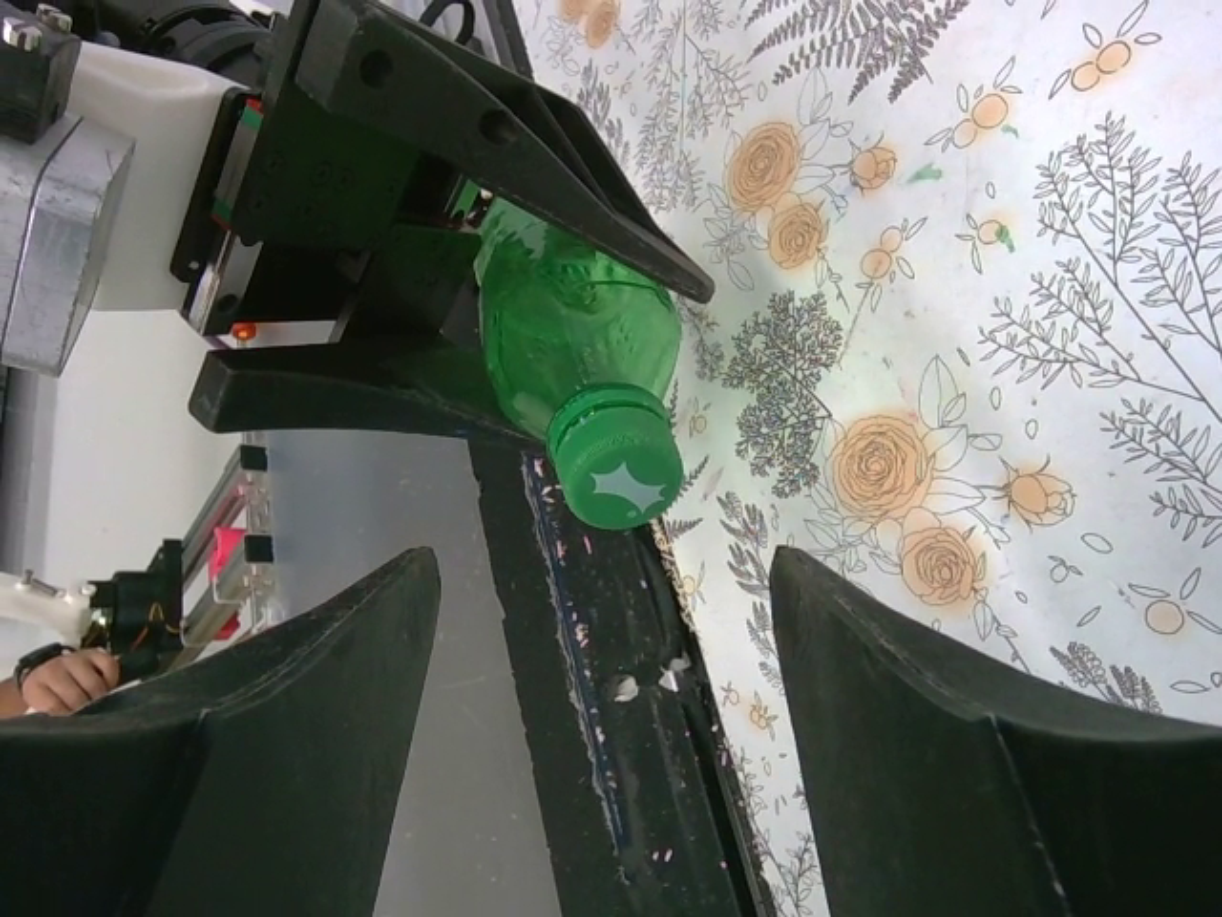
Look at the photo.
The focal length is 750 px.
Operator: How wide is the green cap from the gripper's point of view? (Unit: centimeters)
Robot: roughly 3cm
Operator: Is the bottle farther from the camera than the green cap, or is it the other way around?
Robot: the bottle
